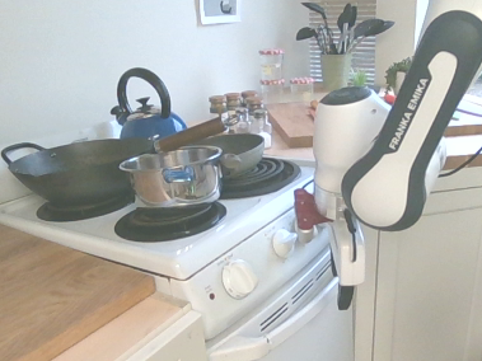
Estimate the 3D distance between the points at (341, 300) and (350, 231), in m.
0.169
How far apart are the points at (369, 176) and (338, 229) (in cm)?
15.4
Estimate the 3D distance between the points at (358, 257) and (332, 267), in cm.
19.2
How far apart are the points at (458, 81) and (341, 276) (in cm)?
31.8
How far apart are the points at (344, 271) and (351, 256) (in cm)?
3.1
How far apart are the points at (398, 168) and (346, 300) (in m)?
0.315
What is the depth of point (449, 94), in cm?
50.4
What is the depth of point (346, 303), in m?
0.808
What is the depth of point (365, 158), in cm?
57.4
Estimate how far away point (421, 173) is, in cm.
55.0
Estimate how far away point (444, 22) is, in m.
0.485
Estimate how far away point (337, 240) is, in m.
0.697
